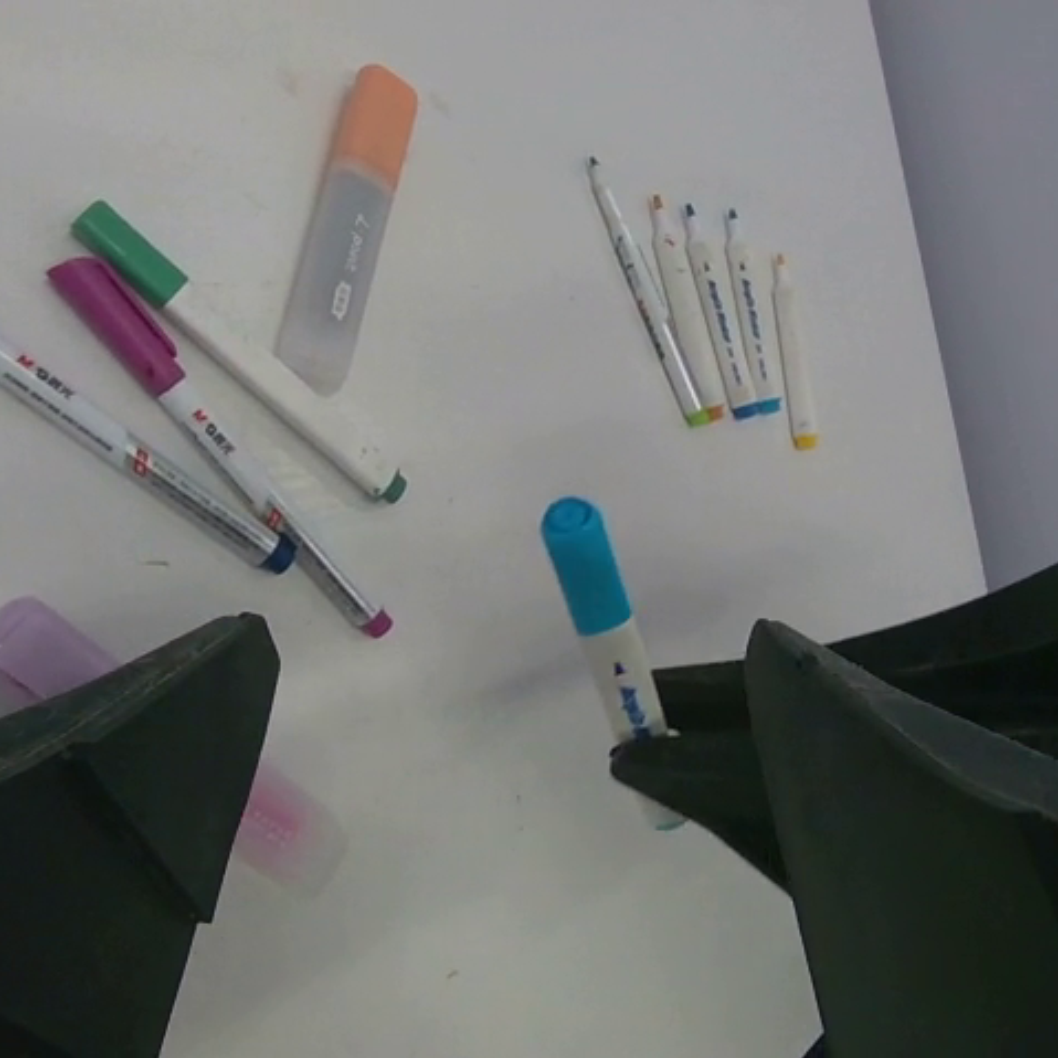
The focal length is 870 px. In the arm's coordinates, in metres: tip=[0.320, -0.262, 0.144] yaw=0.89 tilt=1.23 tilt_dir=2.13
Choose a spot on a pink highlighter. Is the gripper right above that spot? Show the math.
Pink highlighter: pixel (25, 657)
Spot straight below the gripper: (201, 663)
Offset right in the image ~ -0.049 m
Offset up in the image ~ -0.002 m
Image right, in the arm's axes = (cos(yaw), sin(yaw)) = (cos(0.89), sin(0.89)) = (0.629, 0.777)
Image up, in the arm's axes = (-sin(yaw), cos(yaw)) = (-0.777, 0.629)
Move = offset right * image right + offset up * image up = -0.049 * (0.629, 0.777) + (-0.002) * (-0.777, 0.629) = (-0.029, -0.039) m
Target = tip + move = (0.320, -0.262) + (-0.029, -0.039) = (0.291, -0.301) m
Distance to move = sqrt((-0.029)**2 + (-0.039)**2) = 0.049 m
Lined up (within 0.02 m)? 0.049 >= 0.02, so no
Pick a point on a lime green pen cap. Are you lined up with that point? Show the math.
Lime green pen cap: pixel (98, 226)
Spot straight below the gripper: (201, 663)
Offset right in the image ~ -0.045 m
Offset up in the image ~ 0.114 m
Image right, in the arm's axes = (cos(yaw), sin(yaw)) = (cos(0.89), sin(0.89)) = (0.629, 0.777)
Image up, in the arm's axes = (-sin(yaw), cos(yaw)) = (-0.777, 0.629)
Move = offset right * image right + offset up * image up = -0.045 * (0.629, 0.777) + 0.114 * (-0.777, 0.629) = (-0.117, 0.037) m
Target = tip + move = (0.320, -0.262) + (-0.117, 0.037) = (0.203, -0.225) m
Distance to move = sqrt((-0.117)**2 + 0.037**2) = 0.123 m
Lined up (within 0.02 m)? 0.123 >= 0.02, so no
